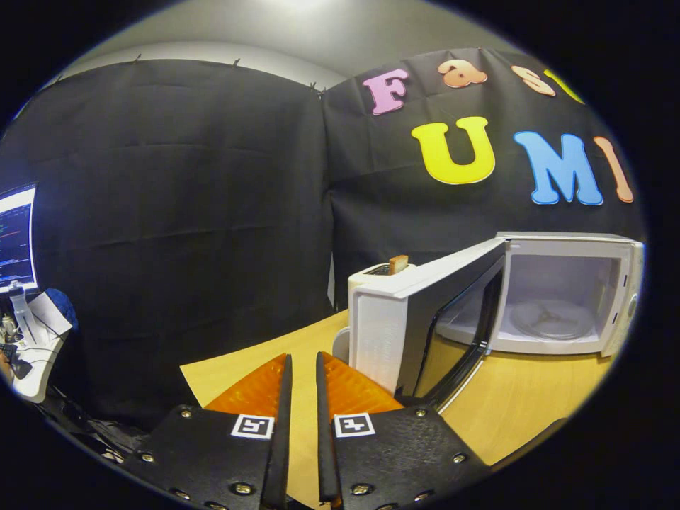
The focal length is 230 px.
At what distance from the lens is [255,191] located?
0.78 m

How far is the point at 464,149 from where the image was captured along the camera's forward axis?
644mm

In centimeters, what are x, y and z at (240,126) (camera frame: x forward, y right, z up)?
(70.9, -36.1, 58.3)

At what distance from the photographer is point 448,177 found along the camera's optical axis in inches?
27.79

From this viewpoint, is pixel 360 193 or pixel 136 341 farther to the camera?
pixel 360 193

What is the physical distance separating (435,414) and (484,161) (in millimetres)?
825

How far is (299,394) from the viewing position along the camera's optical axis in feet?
0.97

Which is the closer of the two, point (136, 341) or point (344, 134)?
point (136, 341)

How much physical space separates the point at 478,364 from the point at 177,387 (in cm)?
94.5

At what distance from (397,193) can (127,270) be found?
980 mm

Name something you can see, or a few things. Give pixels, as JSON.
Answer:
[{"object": "white toaster", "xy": [375, 276]}, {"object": "lit monitor", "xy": [8, 240]}, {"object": "round clear glass turntable", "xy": [545, 319]}, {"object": "pale wooden table", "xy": [512, 404]}]

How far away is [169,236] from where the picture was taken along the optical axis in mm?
580

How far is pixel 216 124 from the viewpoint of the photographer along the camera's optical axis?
640 mm

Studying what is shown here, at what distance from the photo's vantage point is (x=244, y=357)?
411 millimetres

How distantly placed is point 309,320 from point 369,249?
438mm

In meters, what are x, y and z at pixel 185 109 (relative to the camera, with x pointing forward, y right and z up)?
(0.538, -0.532, 0.635)

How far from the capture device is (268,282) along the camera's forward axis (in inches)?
32.93

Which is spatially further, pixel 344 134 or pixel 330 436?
pixel 344 134
